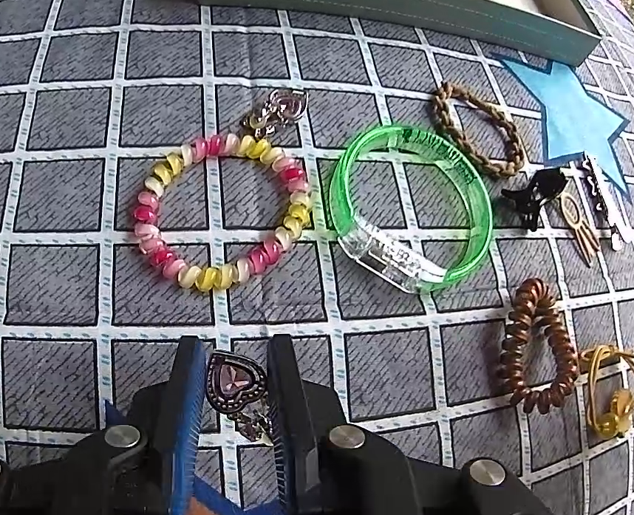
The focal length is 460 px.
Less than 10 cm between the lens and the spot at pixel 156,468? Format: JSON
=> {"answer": true}
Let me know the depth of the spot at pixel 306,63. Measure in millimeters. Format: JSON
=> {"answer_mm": 215}
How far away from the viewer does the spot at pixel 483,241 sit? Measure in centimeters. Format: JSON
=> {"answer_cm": 19.2}
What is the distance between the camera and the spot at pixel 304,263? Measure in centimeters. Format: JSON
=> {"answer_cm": 17.8}
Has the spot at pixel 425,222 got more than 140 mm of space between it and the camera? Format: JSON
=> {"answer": true}
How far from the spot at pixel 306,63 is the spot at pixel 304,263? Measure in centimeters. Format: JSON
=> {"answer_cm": 10.6}
